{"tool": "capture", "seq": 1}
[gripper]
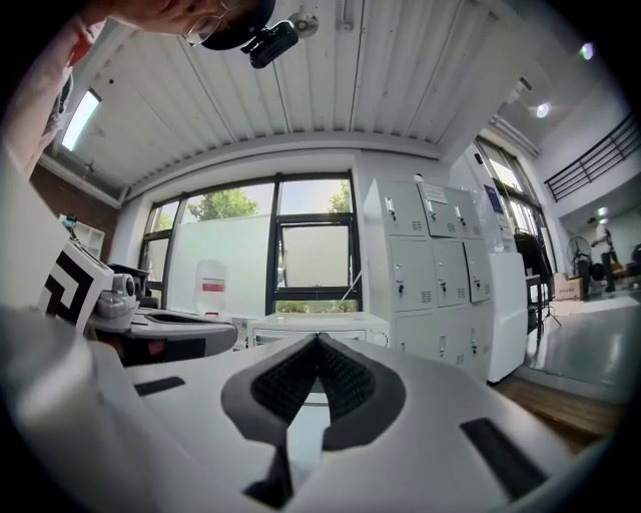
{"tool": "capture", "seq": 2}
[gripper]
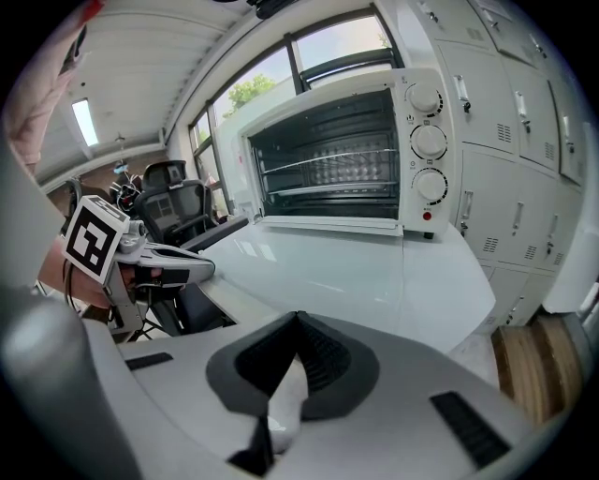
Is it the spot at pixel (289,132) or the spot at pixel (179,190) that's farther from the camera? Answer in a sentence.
Of the pair the spot at pixel (289,132) and the spot at pixel (179,190), the one farther out is the spot at pixel (179,190).
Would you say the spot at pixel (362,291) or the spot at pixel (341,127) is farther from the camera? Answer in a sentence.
Between the spot at pixel (341,127) and the spot at pixel (362,291), the one that lies farther from the camera is the spot at pixel (341,127).
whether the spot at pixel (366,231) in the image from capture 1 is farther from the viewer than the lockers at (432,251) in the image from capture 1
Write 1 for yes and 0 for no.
1
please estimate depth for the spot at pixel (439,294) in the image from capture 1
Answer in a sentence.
The distance between the camera and the spot at pixel (439,294) in the image from capture 1 comes out to 76.5 centimetres.
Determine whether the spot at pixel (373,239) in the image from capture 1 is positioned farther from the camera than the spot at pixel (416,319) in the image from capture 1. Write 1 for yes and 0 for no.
1
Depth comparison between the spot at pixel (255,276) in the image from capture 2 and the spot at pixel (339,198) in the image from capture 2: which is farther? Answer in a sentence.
When the spot at pixel (255,276) in the image from capture 2 and the spot at pixel (339,198) in the image from capture 2 are compared by camera distance, the farther is the spot at pixel (339,198) in the image from capture 2.
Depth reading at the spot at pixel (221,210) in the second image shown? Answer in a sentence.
In camera coordinates, the spot at pixel (221,210) in the second image shown has a depth of 269.9 centimetres.
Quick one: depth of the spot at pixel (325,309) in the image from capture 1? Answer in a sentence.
Looking through the camera, the spot at pixel (325,309) in the image from capture 1 is about 155.2 centimetres away.
